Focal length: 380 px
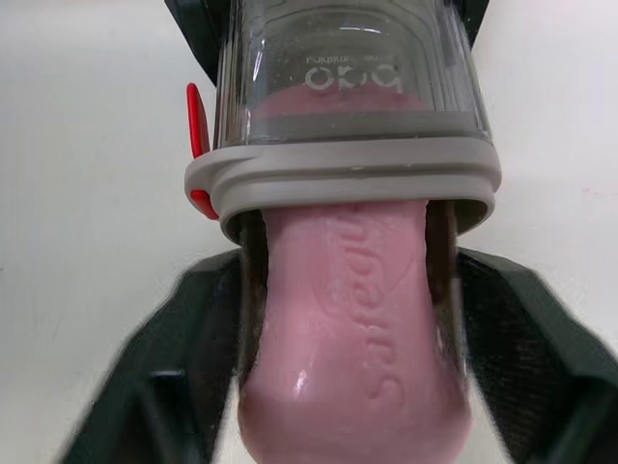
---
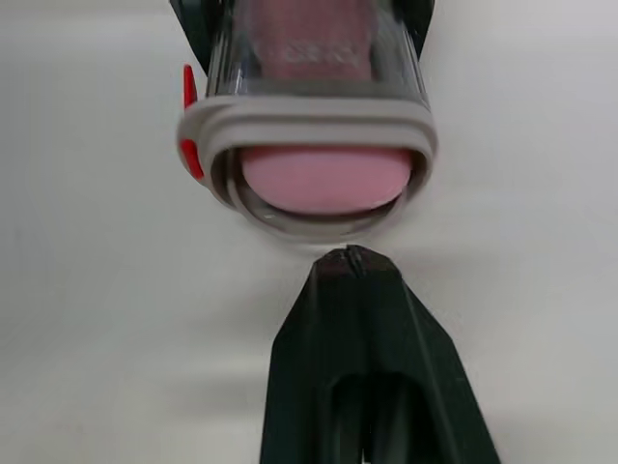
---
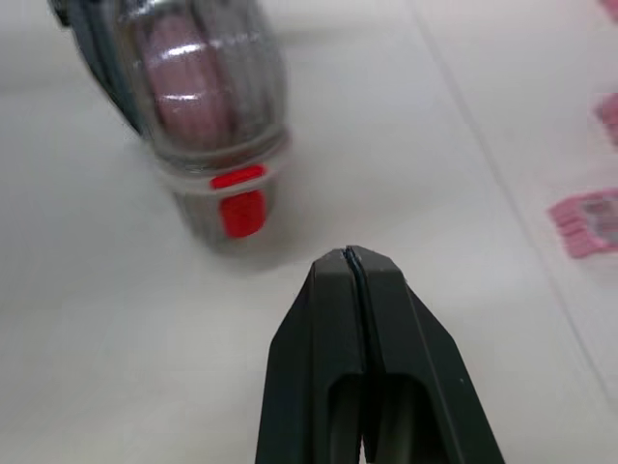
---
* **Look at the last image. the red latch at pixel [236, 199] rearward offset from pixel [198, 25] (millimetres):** 24
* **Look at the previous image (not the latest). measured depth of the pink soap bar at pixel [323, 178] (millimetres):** 93
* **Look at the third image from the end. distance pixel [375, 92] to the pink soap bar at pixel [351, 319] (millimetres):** 49
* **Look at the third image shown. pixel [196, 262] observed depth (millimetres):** 176
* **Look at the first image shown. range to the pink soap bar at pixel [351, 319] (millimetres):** 74
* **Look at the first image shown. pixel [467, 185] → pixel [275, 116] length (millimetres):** 42
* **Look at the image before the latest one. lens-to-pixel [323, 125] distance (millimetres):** 87
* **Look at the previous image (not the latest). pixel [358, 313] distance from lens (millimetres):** 65
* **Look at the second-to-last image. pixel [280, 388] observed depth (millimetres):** 61
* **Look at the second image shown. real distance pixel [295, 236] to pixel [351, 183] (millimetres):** 25
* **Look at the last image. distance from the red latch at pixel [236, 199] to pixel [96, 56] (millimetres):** 66
